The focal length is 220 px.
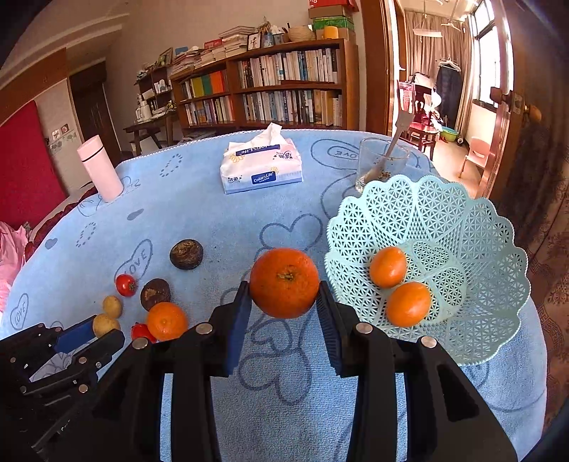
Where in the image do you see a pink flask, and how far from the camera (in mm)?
(100, 167), 348 mm

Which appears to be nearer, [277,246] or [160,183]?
[277,246]

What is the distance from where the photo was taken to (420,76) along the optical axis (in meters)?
2.905

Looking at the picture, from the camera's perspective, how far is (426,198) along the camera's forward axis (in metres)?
0.221

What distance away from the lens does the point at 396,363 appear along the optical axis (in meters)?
0.060

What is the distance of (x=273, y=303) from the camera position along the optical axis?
0.105 metres

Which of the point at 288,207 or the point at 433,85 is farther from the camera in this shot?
the point at 433,85

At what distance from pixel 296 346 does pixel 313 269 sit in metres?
0.094

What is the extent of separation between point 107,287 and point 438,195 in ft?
1.457

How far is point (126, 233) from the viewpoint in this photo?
295 mm

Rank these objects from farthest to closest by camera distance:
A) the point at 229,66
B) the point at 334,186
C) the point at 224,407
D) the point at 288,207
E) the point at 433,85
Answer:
the point at 433,85 → the point at 229,66 → the point at 334,186 → the point at 288,207 → the point at 224,407

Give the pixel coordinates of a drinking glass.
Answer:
(379,165)

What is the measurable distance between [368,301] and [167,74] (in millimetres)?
2852

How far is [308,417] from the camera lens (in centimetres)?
12.0

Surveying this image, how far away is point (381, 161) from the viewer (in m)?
0.252

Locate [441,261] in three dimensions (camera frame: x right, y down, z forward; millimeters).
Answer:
(176, 31, 193)

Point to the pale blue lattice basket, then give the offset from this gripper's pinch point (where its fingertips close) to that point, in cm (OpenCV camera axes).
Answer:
(445, 213), offset (19.6, -6.0, 8.0)

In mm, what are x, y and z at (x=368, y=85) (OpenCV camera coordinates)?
(510, -863, 989)

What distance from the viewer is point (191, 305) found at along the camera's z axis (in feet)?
0.670

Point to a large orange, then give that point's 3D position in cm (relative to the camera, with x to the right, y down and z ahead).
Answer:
(283, 283), at (0.1, 2.4, 10.4)

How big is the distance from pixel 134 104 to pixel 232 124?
2.694 meters

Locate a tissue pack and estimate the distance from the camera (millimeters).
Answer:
(261, 165), 319 millimeters
